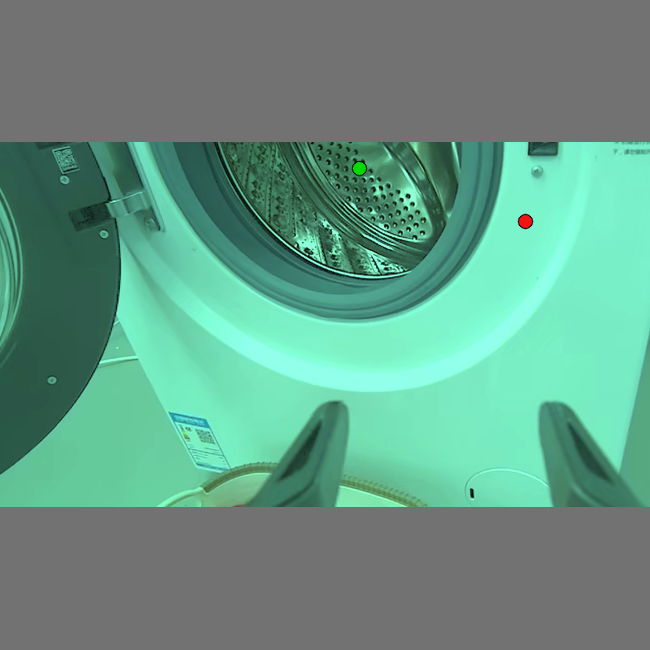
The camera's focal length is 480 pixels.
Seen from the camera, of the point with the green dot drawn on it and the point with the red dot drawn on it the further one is the point with the green dot drawn on it.
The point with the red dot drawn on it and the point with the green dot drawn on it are 478 millimetres apart.
